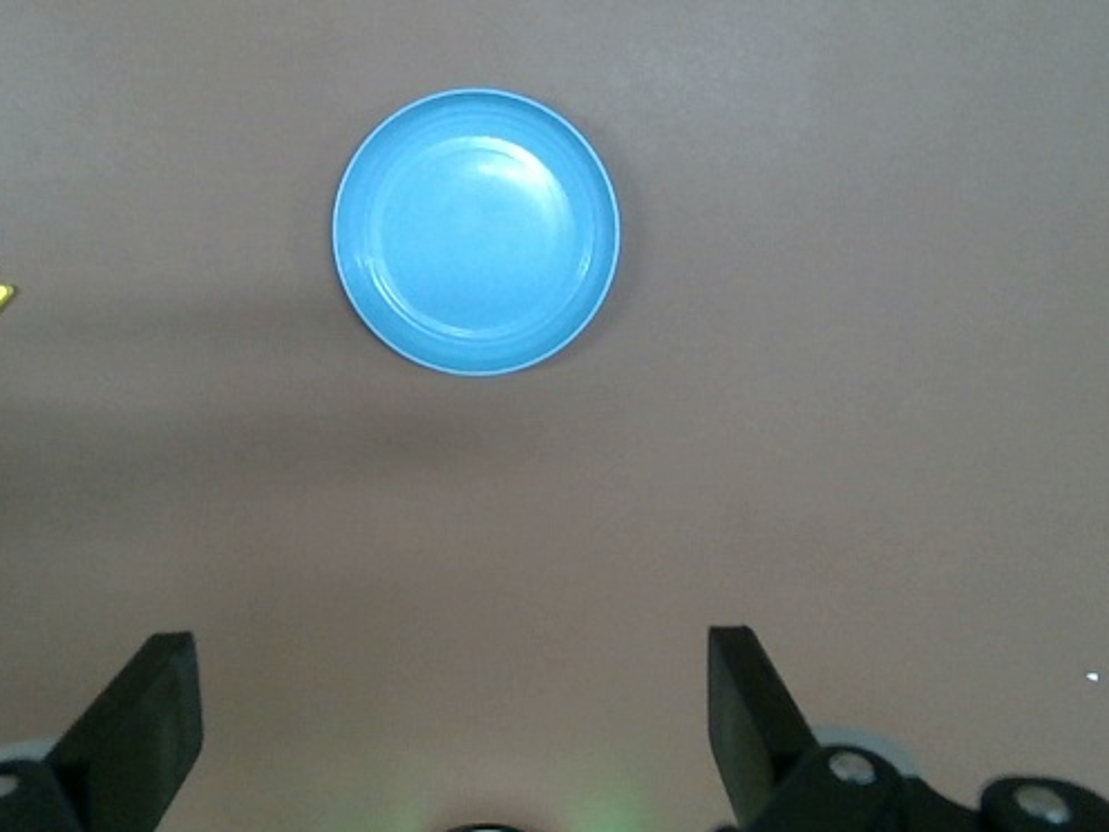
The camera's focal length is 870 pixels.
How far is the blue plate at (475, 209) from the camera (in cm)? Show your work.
Real size ~ 19.5 cm
Opposite edges: (476, 90), (476, 374)
Size in the image = 374 - 90 = 284 px
Depth = focal length * real size / size in the image = 870 * 19.5 / 284 = 59.7 cm
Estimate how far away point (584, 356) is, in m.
0.630
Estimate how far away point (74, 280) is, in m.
0.631
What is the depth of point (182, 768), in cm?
14.2
